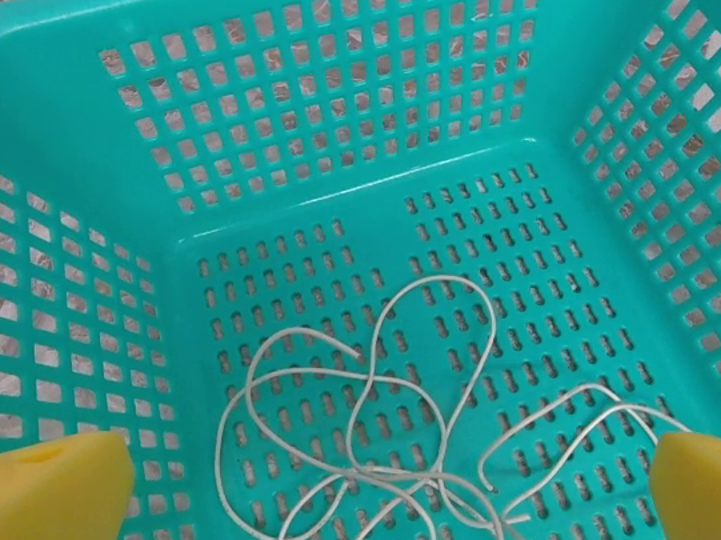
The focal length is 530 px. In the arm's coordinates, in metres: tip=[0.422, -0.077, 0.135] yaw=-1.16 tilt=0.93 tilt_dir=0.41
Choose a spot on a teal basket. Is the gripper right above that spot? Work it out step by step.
Teal basket: at (351, 106)
Where the gripper would land: (390, 503)
Gap right in the picture ≈ -0.017 m
Gap up in the picture ≈ 0.149 m
Picture right, in the arm's axes = (cos(yaw), sin(yaw)) = (cos(-1.16), sin(-1.16)) = (0.399, -0.917)
Picture up, in the arm's axes = (-sin(yaw), cos(yaw)) = (0.917, 0.399)
Move = gap right × picture right + gap up × picture up = -0.017 × (0.399, -0.917) + 0.149 × (0.917, 0.399) = (0.130, 0.075) m
New position = tip + move = (0.422, -0.077) + (0.130, 0.075) = (0.552, -0.002) m
Length of the move = √(0.130² + 0.075²) = 0.150 m
Lined up (within 0.02 m)? 0.150 ≥ 0.02, so no
